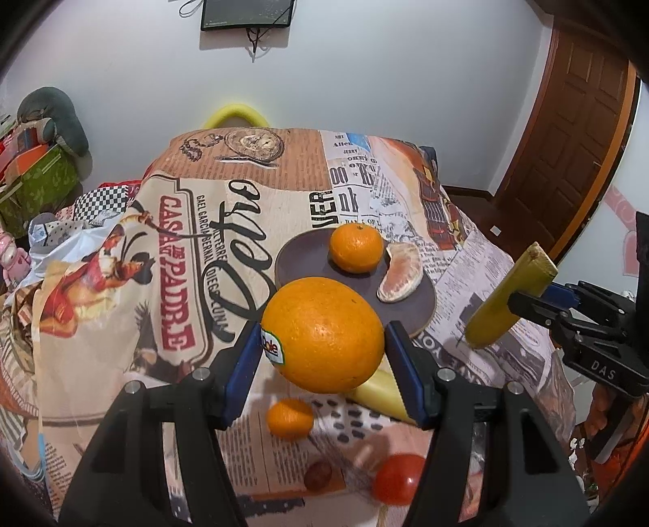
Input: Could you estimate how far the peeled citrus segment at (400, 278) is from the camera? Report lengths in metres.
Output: 0.288 m
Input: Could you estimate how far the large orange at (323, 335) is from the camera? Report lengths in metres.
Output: 0.096 m
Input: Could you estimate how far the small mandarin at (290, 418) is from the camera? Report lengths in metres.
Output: 0.158 m
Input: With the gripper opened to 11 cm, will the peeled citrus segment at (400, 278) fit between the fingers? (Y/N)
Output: Y
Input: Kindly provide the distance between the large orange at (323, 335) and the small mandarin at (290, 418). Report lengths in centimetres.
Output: 10.9 cm
